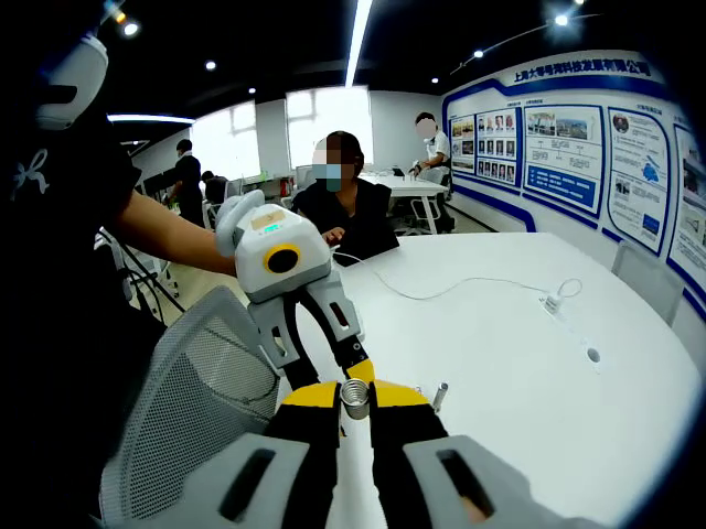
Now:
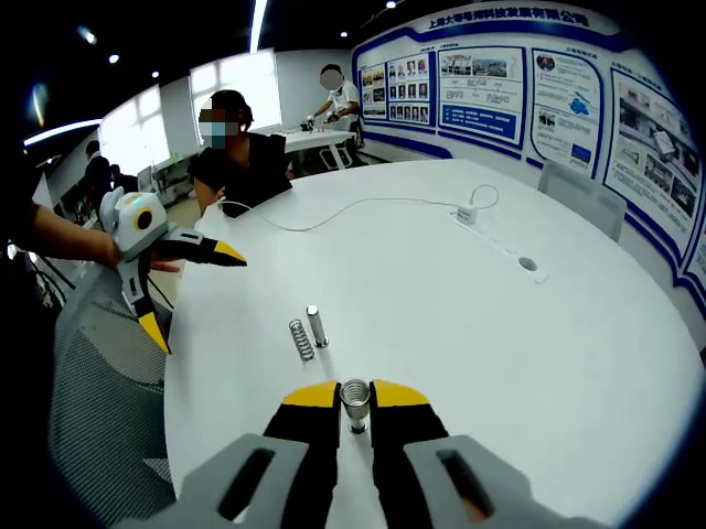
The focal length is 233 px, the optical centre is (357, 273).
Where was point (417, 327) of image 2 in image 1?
[507, 405]
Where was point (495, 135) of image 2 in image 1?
[576, 202]
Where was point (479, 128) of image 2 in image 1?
[561, 193]
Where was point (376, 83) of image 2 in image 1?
[465, 135]
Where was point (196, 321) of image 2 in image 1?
[316, 367]
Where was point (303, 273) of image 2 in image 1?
[421, 344]
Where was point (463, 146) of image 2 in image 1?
[545, 211]
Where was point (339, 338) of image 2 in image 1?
[450, 407]
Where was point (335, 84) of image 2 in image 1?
[430, 133]
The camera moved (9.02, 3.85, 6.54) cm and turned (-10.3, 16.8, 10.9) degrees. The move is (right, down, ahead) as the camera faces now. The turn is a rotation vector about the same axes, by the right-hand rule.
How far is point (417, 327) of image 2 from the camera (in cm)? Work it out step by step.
In image 1: (507, 405)
Lens distortion: too large to triangulate
Depth ≈ 26.1 cm
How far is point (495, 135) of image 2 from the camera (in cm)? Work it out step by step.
In image 1: (576, 202)
Lens distortion: too large to triangulate
Depth ≈ 168.8 cm
